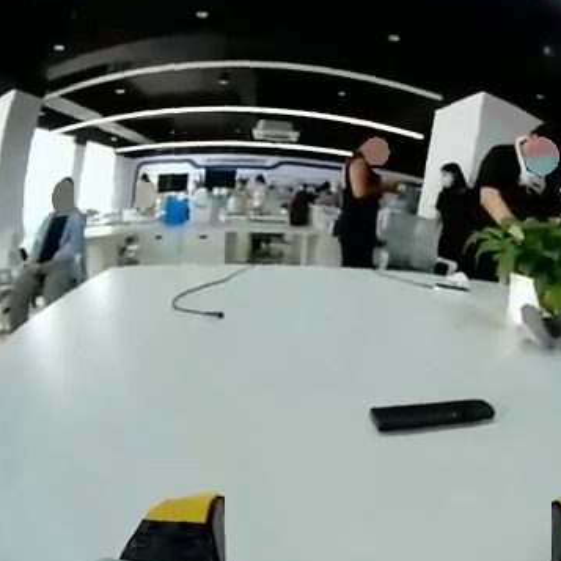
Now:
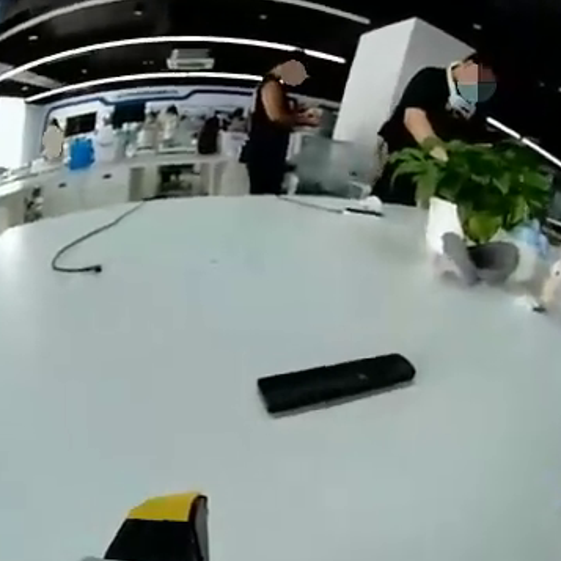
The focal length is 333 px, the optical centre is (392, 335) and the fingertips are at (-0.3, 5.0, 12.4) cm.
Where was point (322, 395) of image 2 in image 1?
[421, 422]
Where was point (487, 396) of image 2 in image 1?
[556, 434]
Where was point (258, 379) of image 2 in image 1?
[371, 408]
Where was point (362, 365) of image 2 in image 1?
[452, 405]
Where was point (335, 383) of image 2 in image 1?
[430, 417]
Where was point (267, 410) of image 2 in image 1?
[378, 430]
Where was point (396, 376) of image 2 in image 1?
[479, 414]
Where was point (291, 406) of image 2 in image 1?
[398, 427]
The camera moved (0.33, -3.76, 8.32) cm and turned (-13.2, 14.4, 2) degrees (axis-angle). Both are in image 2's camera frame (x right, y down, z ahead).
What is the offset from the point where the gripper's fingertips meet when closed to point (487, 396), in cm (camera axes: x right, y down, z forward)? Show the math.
Match in image 1: (556, 434)
Lens distortion: too large to triangulate
Depth ~ 34.5 cm
Right of the camera ~ 10.3 cm
Down from the camera ~ 6.6 cm
From the fingertips = (right, down, depth) - fingertips = (10.3, 6.6, 34.5) - (-0.3, 5.0, 12.4) = (10.6, 1.6, 22.1) cm
Between the fingers? no
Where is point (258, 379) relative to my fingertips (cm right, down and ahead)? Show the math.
Match in image 1: (371, 408)
Lens distortion: small
Without the rotation = (371, 408) rotated by (13.2, -14.4, -2) degrees = (286, 334)
Shift in y = 334 - 379 = -45 px
Pixels from centre = 334 - 335 = -1 px
Depth = (focal length * move down - pixels from centre * move ahead) / shift = (333 * (-3.76) - (-1) * 8.32) / (-45) = (-1252.08 - (-8.32)) / (-45) = -1243.76 / (-45) = 27.6 cm
Right of the camera ~ -11.9 cm
Down from the camera ~ 3.9 cm
From the fingertips = (right, down, depth) - fingertips = (-11.9, 3.9, 27.6) - (-0.3, 5.0, 12.4) = (-11.6, -1.1, 15.2) cm
Between the fingers? no
